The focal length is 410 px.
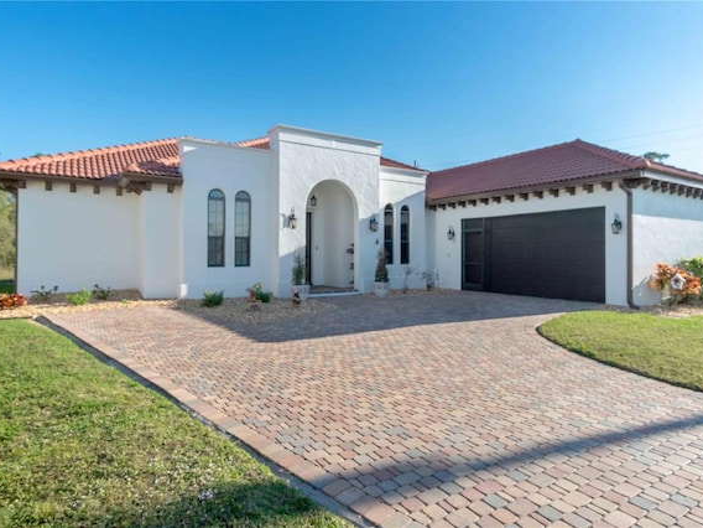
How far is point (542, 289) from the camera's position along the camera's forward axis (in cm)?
1411

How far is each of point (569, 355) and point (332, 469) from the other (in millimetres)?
5201

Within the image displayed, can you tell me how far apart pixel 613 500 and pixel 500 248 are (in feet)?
44.1

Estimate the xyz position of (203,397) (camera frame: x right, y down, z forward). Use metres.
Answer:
(-1.72, 1.55, 4.88)

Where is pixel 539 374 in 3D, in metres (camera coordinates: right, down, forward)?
(2.63, 1.55, 5.73)

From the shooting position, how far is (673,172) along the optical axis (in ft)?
39.9

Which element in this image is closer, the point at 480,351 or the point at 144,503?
the point at 144,503

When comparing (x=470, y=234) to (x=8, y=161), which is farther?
(x=470, y=234)

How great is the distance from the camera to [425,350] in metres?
7.10

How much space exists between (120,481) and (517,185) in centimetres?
1445

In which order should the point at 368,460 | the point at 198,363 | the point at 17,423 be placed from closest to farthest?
the point at 368,460
the point at 17,423
the point at 198,363

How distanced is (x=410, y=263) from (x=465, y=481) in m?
14.0

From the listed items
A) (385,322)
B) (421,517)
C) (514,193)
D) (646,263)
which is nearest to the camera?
(421,517)

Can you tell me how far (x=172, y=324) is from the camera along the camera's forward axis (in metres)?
9.48

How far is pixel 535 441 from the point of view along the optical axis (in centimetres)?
366

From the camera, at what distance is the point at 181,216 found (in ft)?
43.3

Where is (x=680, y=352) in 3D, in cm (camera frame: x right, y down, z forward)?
(529, 143, 651)

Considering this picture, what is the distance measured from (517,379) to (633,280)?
28.3 ft

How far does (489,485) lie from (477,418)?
1.29 meters

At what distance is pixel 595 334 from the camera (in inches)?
307

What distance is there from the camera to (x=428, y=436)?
379 centimetres

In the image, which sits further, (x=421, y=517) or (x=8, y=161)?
(x=8, y=161)

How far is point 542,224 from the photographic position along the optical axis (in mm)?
14077
